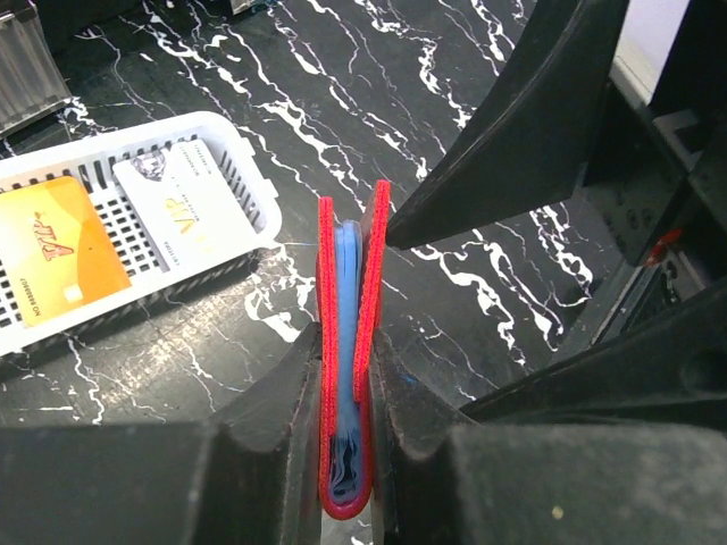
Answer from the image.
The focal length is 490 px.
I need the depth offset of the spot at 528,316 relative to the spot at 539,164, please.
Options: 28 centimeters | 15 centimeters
28 centimeters
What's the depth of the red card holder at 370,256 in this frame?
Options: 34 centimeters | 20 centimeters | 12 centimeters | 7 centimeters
12 centimeters
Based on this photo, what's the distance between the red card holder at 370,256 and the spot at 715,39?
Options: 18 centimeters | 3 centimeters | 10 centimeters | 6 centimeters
10 centimeters
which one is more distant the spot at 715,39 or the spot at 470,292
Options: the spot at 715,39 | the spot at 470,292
the spot at 470,292
